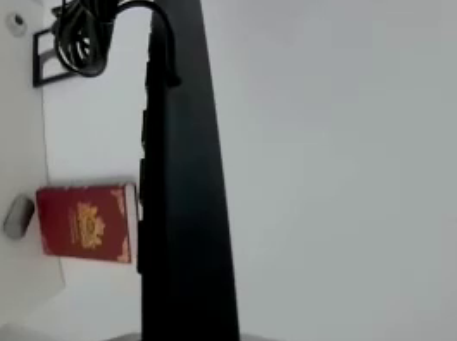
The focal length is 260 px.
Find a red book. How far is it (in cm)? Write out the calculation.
Position in the image: (87, 226)
Endpoints: (85, 186), (85, 259)
Size in the image = 259 - 186 = 73 px
Real size ≈ 16.9 cm
Distance = focal length × real size / size in the image = 260 × 16.9 / 73 = 60.2 cm
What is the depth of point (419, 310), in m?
0.443
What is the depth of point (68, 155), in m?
0.611
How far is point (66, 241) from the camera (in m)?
0.591
